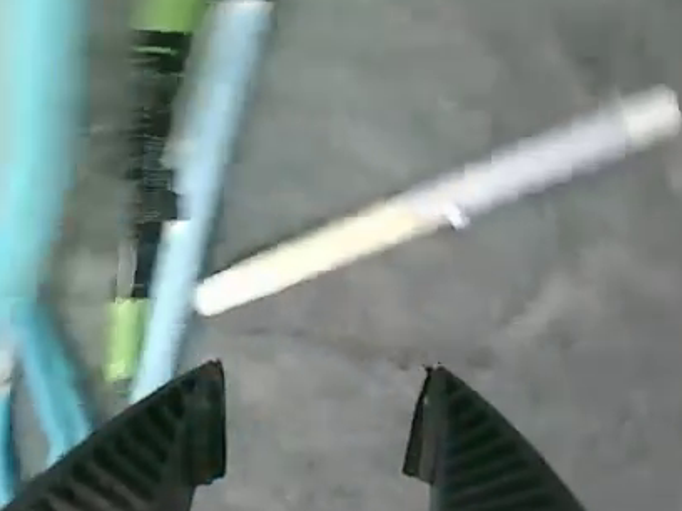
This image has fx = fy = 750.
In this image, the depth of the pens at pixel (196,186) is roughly 20.9 centimeters.
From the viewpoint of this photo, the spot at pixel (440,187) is 21.9 centimeters away.
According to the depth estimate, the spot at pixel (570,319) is 23.1 centimeters from the camera.
